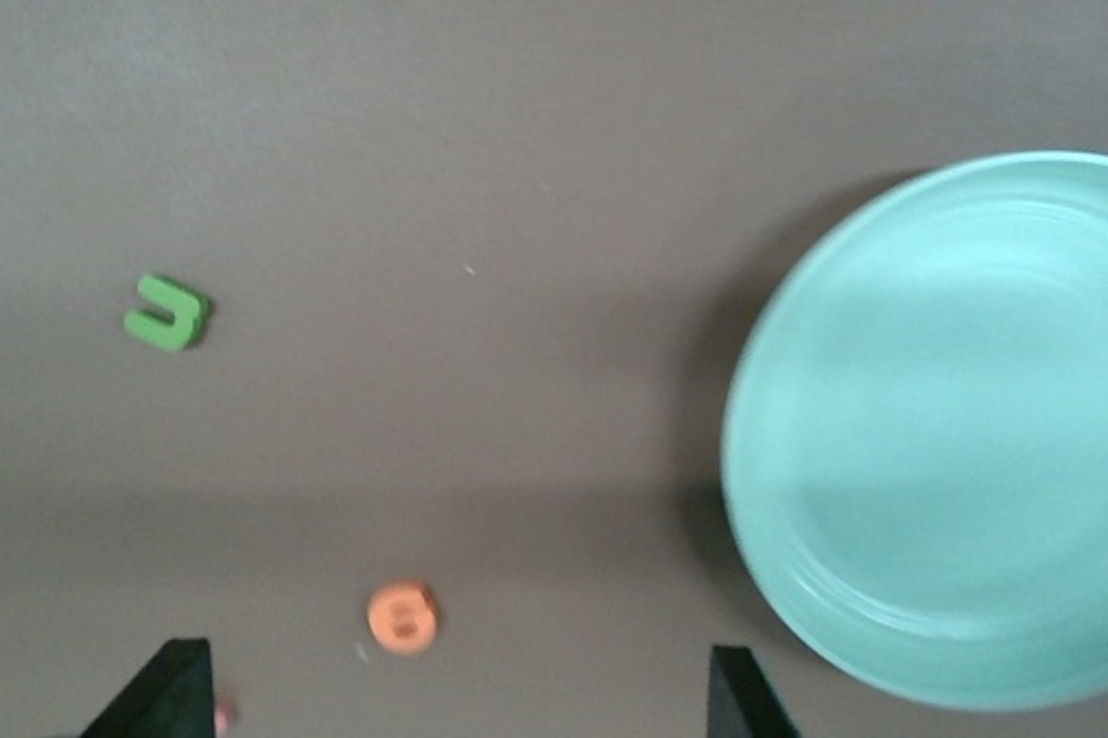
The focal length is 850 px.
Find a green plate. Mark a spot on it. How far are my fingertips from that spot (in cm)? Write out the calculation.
Where the fingertips would meet: pixel (467, 664), depth ≈ 16.4 cm
Green plate: pixel (988, 431), depth ≈ 30.7 cm
Forward = object depth - fingertip depth = 30.7 - 16.4 = 14.3 cm
Right of the fingertips ≈ 18.1 cm
Down from the fingertips ≈ -3.3 cm
Total distance = sqrt(forward^2 + right^2 + down^2) = sqrt(14.3^2 + 18.1^2 + (-3.3)^2) = 23.3 cm
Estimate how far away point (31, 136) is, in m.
0.300
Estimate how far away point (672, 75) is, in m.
0.289
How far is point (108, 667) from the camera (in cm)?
34.2
